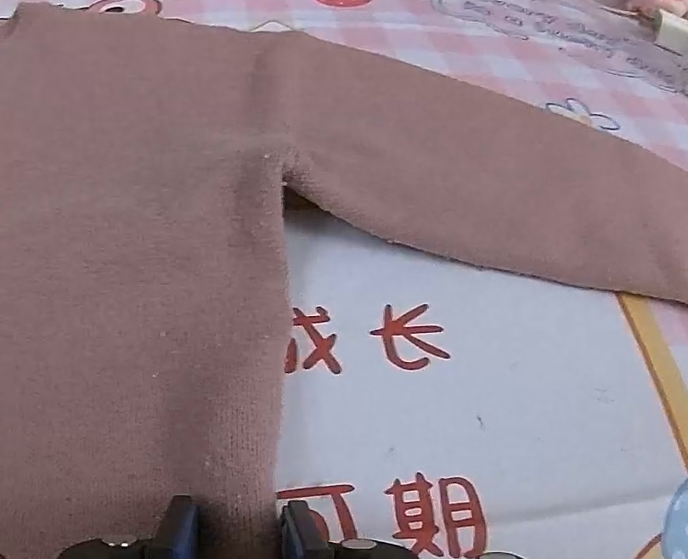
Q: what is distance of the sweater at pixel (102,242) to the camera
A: 19.5 cm or so.
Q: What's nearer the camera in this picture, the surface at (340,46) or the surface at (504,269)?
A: That's the surface at (504,269).
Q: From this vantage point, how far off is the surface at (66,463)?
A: Somewhere near 14.5 cm.
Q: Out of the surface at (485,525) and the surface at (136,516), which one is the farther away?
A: The surface at (485,525) is more distant.
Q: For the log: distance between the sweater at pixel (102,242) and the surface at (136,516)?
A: roughly 9.5 cm
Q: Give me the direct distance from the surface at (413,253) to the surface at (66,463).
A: Approximately 14.5 cm.
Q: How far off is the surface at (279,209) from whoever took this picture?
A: 21.7 cm, roughly.
